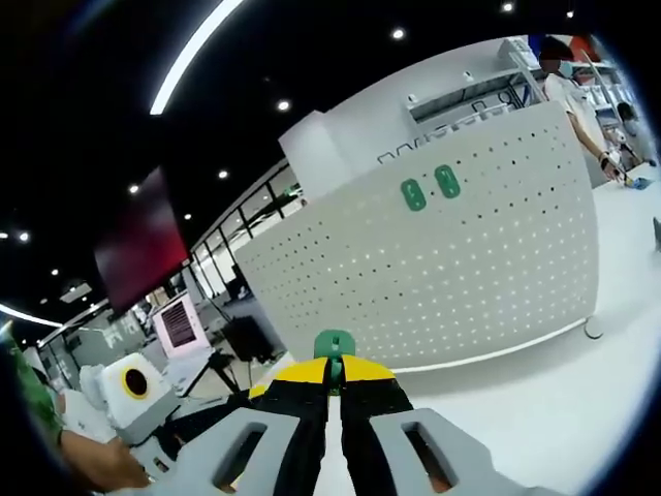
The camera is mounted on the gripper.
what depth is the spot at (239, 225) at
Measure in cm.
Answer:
470 centimeters
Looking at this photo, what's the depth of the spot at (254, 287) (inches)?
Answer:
20 inches
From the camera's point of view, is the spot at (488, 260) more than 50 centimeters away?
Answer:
no
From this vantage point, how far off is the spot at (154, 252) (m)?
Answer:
0.54 meters
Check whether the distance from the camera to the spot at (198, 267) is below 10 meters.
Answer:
yes
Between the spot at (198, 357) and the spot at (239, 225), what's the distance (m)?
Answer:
4.53 meters
